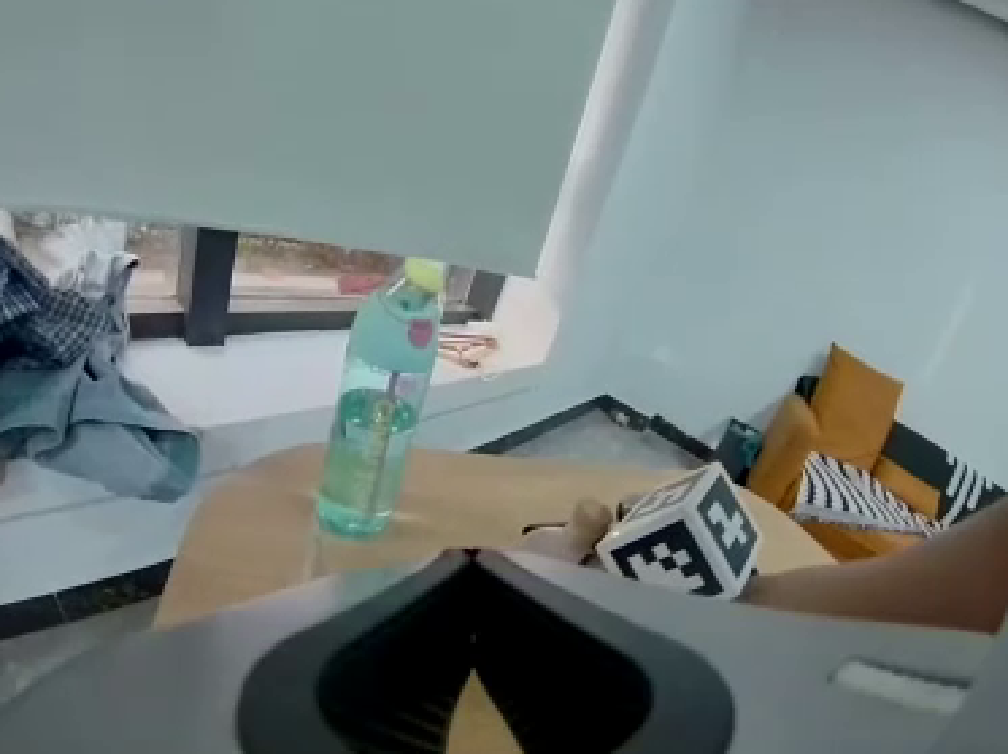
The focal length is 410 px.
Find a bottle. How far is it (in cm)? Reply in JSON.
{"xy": [395, 333], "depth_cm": 31.4}
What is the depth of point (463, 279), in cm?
146.6
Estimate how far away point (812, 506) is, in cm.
110.4
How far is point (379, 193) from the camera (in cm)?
80.4
